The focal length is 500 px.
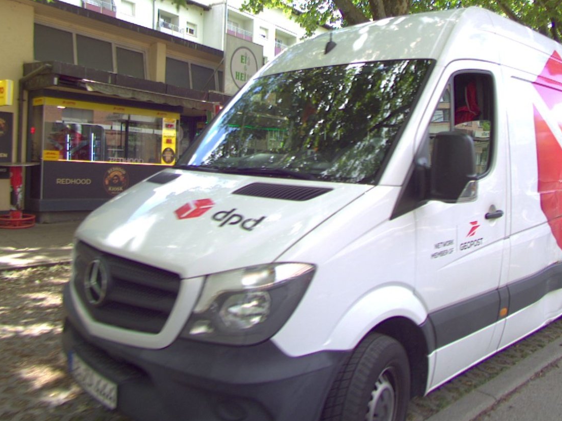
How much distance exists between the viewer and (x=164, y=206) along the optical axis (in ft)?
8.24

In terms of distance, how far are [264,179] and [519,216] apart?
1.88 m

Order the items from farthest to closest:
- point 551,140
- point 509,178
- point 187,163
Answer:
point 551,140 → point 187,163 → point 509,178

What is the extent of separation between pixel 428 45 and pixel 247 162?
1.24 meters

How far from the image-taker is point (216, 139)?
12.5ft

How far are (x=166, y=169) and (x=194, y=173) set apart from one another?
636 millimetres

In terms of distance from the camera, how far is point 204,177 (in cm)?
285

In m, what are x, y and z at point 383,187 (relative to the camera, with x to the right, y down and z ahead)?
(0.45, -0.10, 2.26)

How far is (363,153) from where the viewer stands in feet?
8.92

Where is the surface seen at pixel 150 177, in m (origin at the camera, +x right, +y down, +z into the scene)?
(-0.88, -0.22, 3.35)

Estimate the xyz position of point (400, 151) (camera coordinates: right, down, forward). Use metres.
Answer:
(0.60, -0.29, 2.57)

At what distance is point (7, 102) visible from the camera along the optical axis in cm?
864

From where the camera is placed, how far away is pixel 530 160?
3.59m

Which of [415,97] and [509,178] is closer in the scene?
[415,97]

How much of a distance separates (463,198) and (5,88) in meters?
7.88

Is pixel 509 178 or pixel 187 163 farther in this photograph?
pixel 187 163

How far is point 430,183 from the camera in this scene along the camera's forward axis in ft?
8.35

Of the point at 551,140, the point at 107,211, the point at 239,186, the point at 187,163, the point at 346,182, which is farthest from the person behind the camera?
the point at 551,140

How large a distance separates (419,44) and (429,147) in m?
0.75

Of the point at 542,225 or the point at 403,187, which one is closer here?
the point at 403,187

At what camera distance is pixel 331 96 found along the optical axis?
4.37 m

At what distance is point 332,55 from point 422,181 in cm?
120

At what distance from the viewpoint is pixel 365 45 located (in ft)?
10.6
